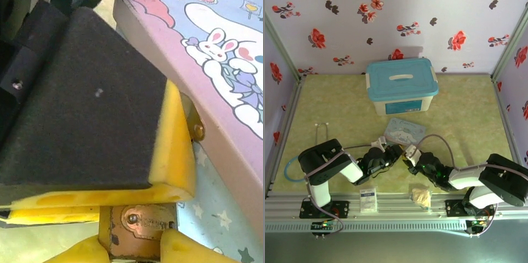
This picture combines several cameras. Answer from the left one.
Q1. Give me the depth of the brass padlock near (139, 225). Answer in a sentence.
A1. The estimated depth of the brass padlock near (139, 225) from the camera is 83 millimeters.

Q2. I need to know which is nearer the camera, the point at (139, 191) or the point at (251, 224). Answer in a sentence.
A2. Out of the point at (139, 191) and the point at (251, 224), closest to the camera is the point at (139, 191).

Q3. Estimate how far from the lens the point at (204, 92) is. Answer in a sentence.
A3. The point at (204, 92) has a depth from the camera of 112 millimeters.

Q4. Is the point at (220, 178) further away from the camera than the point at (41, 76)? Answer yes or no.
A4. yes

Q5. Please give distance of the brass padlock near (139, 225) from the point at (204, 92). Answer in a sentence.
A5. A string stretched from the brass padlock near (139, 225) to the point at (204, 92) would measure 59 millimeters.

